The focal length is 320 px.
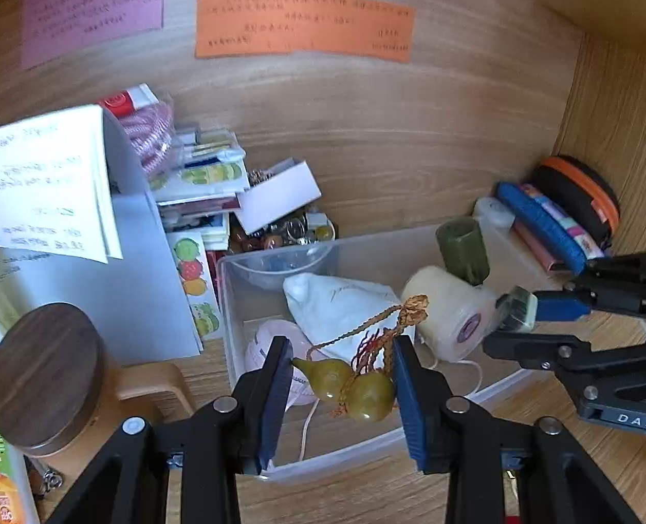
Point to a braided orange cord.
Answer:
(414, 310)

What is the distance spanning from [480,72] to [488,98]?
0.041 metres

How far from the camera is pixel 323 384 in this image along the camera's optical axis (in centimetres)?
11.0

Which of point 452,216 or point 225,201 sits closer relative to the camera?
point 225,201

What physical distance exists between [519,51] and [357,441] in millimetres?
471

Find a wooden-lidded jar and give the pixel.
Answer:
[43, 378]

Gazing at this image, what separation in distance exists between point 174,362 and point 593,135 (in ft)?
2.000

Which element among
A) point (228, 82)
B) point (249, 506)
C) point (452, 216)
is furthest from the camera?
point (452, 216)

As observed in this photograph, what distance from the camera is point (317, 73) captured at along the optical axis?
26.0 cm

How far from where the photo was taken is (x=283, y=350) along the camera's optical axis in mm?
110

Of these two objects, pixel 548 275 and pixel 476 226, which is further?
pixel 548 275

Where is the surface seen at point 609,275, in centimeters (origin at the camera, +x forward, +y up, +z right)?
(13.2, -0.8, 17.2)

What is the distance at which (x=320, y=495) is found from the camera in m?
0.167

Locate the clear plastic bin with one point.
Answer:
(344,460)

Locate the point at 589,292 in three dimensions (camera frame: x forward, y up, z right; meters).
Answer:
(0.132, -0.017, 0.151)

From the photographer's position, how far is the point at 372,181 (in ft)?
1.171

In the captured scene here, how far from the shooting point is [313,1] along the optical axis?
0.208 meters

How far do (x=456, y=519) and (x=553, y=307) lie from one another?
15.0 centimetres

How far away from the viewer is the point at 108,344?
21.6 centimetres

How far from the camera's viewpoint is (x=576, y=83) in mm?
317
